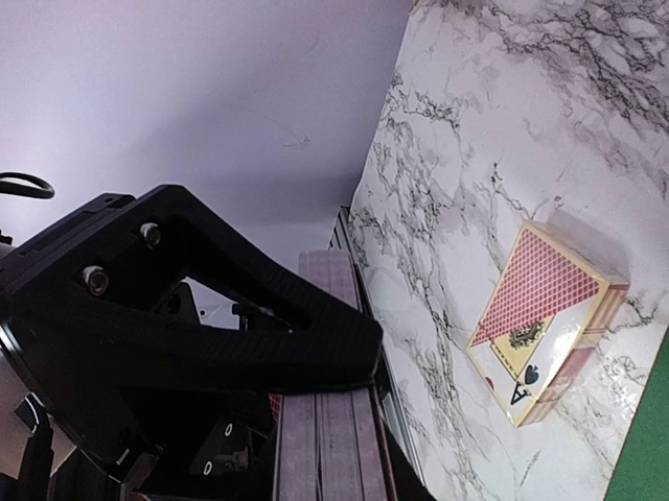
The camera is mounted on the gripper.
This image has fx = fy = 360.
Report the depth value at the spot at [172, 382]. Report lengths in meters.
0.064
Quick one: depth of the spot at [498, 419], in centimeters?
19.2
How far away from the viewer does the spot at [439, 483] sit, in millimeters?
234
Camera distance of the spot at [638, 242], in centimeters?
11.7
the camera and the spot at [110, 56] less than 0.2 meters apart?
Nope
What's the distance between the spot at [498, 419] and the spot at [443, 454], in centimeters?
7.2
